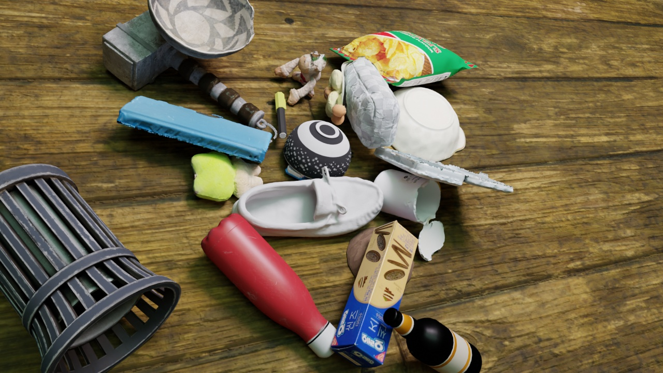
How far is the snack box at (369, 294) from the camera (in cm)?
68.0
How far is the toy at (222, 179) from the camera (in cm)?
76.5
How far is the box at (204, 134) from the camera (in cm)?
77.3
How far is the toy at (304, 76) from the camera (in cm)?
91.0
